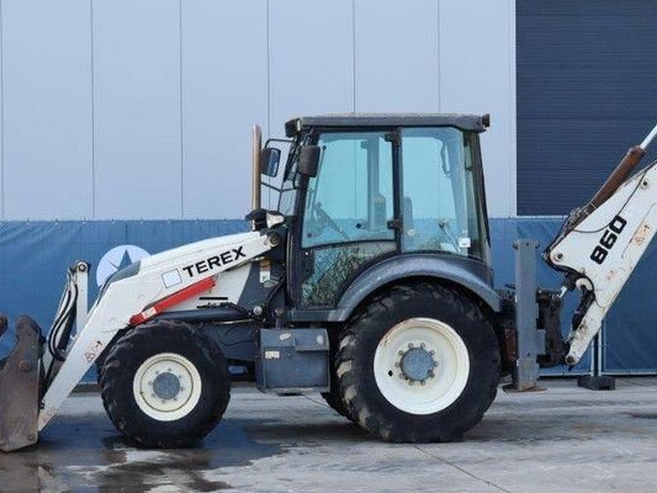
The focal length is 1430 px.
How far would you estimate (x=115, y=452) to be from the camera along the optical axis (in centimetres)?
1212

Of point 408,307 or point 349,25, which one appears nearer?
point 408,307

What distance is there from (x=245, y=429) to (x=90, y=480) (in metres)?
3.13

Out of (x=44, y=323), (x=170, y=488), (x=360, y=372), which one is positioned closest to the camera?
(x=170, y=488)

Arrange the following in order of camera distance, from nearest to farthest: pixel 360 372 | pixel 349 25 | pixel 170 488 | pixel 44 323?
pixel 170 488
pixel 360 372
pixel 44 323
pixel 349 25

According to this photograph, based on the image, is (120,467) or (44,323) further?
(44,323)

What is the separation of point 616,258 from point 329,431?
3.14m

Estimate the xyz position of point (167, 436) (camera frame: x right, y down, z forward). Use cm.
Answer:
(-136, 161, 1210)

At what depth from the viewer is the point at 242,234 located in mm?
12839

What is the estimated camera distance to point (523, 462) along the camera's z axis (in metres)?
11.4

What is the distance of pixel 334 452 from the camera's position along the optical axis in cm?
1203

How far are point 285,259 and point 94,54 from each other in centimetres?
811

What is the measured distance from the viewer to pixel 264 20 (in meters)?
20.2

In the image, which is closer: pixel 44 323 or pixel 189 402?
pixel 189 402

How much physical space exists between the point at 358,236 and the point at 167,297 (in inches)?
69.1

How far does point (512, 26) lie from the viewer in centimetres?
2081

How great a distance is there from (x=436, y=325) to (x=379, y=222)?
3.44ft

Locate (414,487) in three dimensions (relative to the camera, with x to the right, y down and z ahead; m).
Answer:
(0.62, 1.73, 10.29)

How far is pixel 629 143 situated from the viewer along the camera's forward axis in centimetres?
2165

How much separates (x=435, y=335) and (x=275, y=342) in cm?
139

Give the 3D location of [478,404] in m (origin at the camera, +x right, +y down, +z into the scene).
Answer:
(1.30, 1.37, 12.39)

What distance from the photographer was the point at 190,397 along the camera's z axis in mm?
12115

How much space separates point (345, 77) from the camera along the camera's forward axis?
66.6 ft
